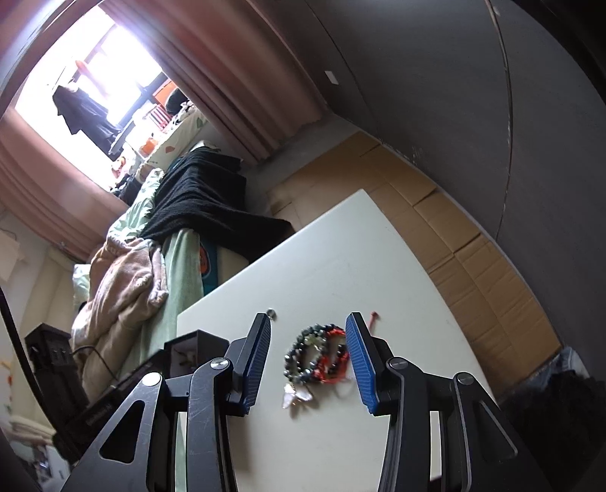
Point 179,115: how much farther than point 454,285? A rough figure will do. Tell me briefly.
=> 65cm, approximately.
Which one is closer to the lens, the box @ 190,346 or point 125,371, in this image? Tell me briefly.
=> Pretty sure it's the box @ 190,346.
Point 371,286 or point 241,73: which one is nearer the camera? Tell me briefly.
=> Point 371,286 is closest.
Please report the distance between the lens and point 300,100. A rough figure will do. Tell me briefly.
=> About 126cm.
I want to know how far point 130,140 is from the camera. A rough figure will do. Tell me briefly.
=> 126cm or so.
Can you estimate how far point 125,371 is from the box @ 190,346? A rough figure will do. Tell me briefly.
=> Just about 42cm.
